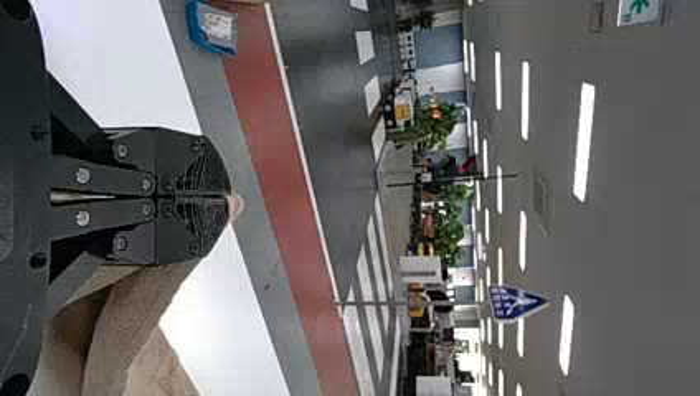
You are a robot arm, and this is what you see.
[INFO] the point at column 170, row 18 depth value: 170.2 cm
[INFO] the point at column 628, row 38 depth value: 278.0 cm
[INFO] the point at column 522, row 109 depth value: 614.2 cm
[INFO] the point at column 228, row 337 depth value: 58.8 cm
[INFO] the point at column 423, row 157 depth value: 1014.0 cm
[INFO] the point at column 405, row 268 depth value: 782.1 cm
